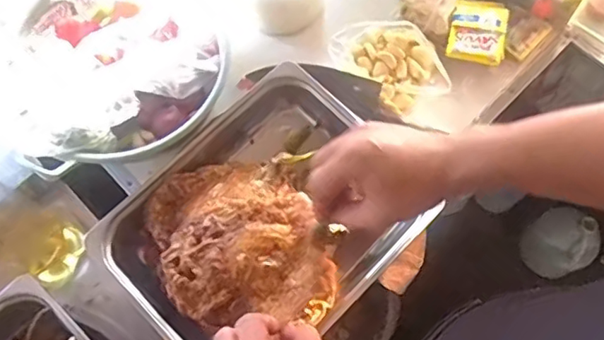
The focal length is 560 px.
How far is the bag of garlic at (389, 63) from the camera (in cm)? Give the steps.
Edge pixels: (356, 23), (407, 115)
Actual size ≈ 13.7 cm
Size in the image = √((407 − 356)² + (115 − 23)²) = 105 px
Depth = focal length × actual size ÷ size in the image = 560 × 13.7 ÷ 105 = 73.1 cm
